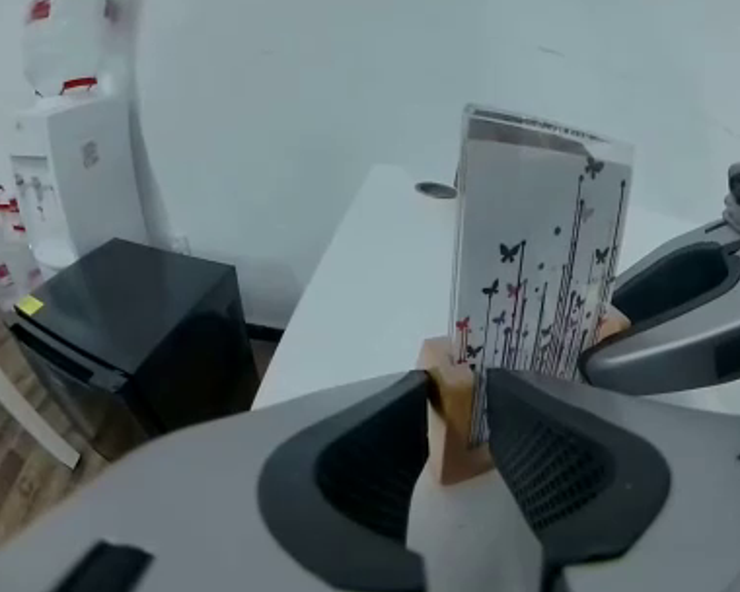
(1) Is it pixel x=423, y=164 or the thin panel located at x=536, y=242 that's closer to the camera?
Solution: the thin panel located at x=536, y=242
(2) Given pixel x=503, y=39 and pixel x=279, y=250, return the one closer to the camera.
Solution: pixel x=503, y=39
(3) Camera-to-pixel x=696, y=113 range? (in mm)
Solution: 406 mm
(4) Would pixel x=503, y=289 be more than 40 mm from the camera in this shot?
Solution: yes
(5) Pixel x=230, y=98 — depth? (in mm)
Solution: 654 mm
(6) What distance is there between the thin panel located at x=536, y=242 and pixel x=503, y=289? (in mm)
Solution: 22 mm
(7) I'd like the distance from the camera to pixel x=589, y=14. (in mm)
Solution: 356 mm
